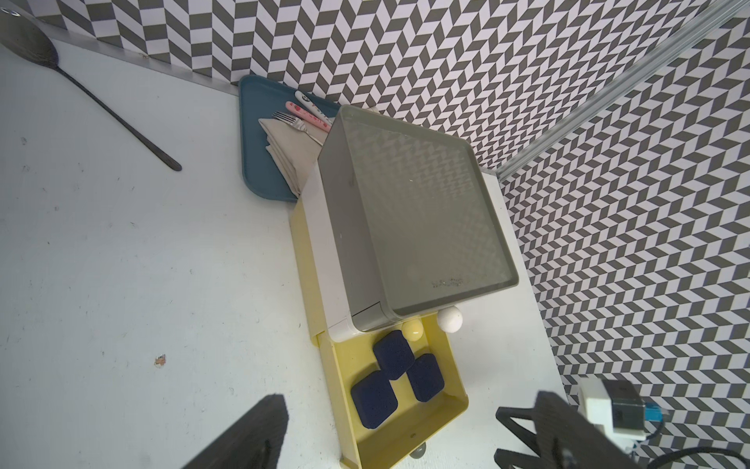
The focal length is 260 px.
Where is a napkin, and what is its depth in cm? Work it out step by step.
Pixel: (293, 149)
Edges: (274, 160), (311, 138)
Size in the image = sqrt((311 - 274)**2 + (160 - 138)**2) = 43 px
True size ~ 7.6 cm
Distance from the camera = focal length * true size / size in the image = 260 * 7.6 / 43 = 46.0 cm
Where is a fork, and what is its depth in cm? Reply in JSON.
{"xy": [279, 116], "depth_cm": 44.9}
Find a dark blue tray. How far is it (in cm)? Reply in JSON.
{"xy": [264, 95], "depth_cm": 44.8}
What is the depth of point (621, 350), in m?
0.670
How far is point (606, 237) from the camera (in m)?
0.692
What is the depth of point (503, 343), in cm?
62.0
